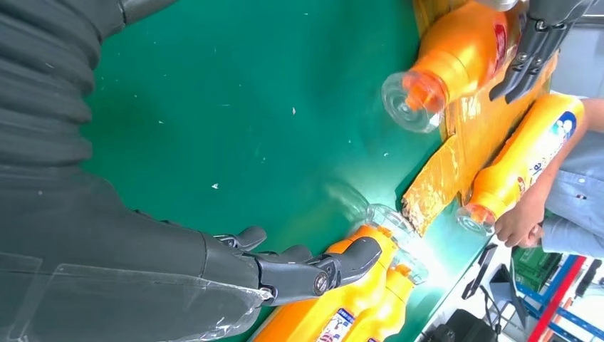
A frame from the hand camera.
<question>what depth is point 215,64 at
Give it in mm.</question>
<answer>217 millimetres</answer>
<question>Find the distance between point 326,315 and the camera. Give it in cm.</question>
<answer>31.4 centimetres</answer>
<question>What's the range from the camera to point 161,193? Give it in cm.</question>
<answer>22.7 centimetres</answer>
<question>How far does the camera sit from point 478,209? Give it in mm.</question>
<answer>545 millimetres</answer>
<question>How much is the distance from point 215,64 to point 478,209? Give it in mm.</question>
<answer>519 millimetres</answer>
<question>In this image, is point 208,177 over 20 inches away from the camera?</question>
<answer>no</answer>
